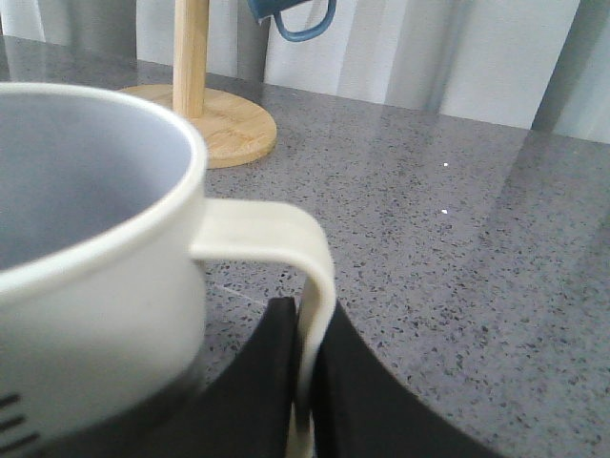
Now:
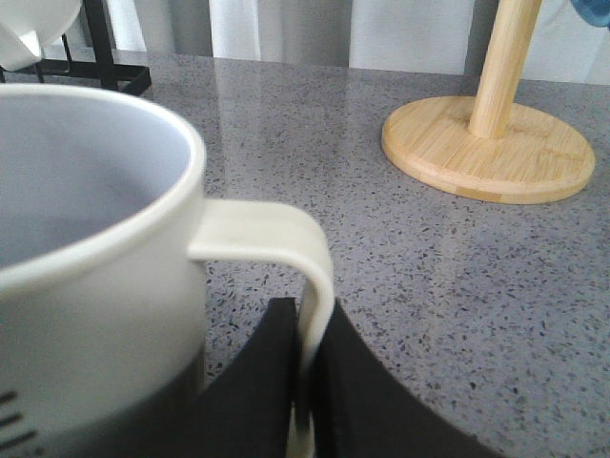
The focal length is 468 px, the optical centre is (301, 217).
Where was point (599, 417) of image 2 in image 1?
hidden
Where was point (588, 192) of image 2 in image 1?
[247, 166]
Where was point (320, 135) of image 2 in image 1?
hidden
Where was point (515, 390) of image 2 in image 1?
hidden
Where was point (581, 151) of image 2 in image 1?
[257, 135]
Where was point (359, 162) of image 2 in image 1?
hidden
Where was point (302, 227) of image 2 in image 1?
moved
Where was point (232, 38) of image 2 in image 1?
[14, 18]
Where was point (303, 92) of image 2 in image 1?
[57, 69]
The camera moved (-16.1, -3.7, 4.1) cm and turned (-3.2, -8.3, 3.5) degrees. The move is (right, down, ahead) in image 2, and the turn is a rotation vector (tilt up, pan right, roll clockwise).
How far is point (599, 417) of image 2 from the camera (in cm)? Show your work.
Same point in image 1: hidden, so can't triangulate
Depth: about 16.0 cm
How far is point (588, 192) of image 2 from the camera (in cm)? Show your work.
Same point in image 1: (247, 166)
Lens distortion: small
Corrected for the turn = (247, 166) rotated by (3.2, 8.3, -3.5) degrees = (311, 141)
Disparity in x = 311 - 588 = -277 px
Pixels from centre = 311 - 301 = 10 px
Depth = (focal length * move right - pixels from centre * move ahead) / disparity = (468 * (-16.1) - 10 * 4.1) / (-277) = (-7534.8 - 41) / (-277) = -7575.8 / (-277) = 27.3 cm
